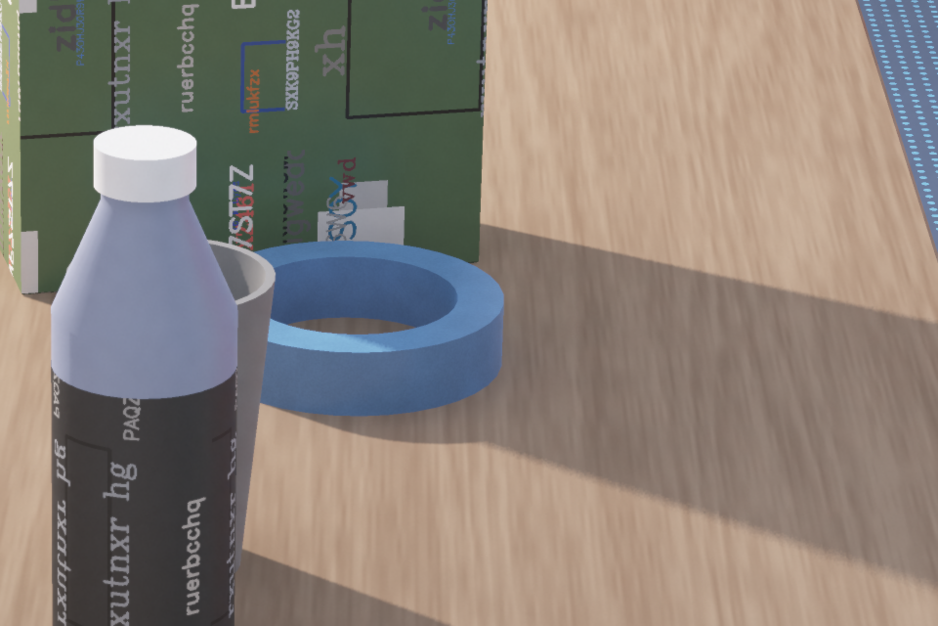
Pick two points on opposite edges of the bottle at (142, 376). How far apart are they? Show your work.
Real size ≈ 5.5 cm
Edge pixels: (51, 376), (236, 376)
Size in pixels = 236 − 51 = 185 px
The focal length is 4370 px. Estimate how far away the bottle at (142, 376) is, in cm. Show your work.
Distance from the camera = focal length × real size / size in pixels = 4370 × 5.5 / 185 = 129.9 cm
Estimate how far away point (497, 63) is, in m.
1.896
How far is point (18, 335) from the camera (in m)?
1.589
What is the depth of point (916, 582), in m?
1.416
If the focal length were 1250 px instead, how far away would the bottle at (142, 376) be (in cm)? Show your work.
Distance from the camera = focal length × real size / size in pixels = 1250 × 5.5 / 185 = 37.2 cm
